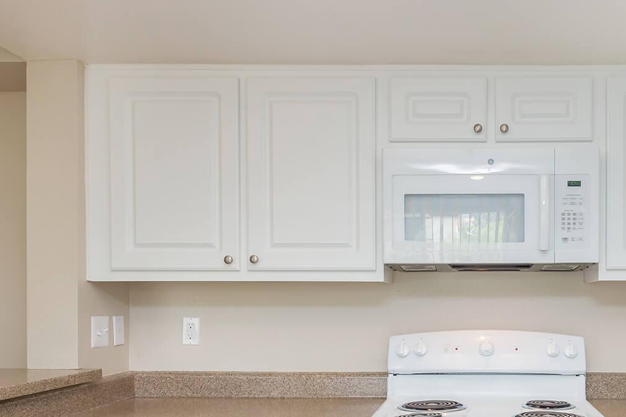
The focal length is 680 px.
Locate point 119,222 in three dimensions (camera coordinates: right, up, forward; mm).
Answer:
(-669, -72, 2704)

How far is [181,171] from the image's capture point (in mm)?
2678

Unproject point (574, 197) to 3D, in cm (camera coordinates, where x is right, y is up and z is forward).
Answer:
(90, 4, 224)

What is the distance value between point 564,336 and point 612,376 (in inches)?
10.2

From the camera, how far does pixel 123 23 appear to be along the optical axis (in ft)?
7.79

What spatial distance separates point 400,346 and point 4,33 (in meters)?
1.67

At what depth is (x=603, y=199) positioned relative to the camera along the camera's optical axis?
2.26 m

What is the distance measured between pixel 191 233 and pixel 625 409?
1707 mm

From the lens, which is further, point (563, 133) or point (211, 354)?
point (211, 354)

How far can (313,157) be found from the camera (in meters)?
2.55

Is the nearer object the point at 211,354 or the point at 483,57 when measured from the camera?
the point at 483,57

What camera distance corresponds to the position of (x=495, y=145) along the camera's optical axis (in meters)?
2.38

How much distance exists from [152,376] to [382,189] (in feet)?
4.07

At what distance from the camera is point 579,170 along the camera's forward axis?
225 centimetres

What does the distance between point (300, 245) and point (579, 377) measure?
3.82ft

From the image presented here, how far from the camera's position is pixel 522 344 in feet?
8.04

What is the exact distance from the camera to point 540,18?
2.01m

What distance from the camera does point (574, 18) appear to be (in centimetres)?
199

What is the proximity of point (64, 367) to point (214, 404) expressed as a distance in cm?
52

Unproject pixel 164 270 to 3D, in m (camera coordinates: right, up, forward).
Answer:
(-0.52, -0.24, 2.66)
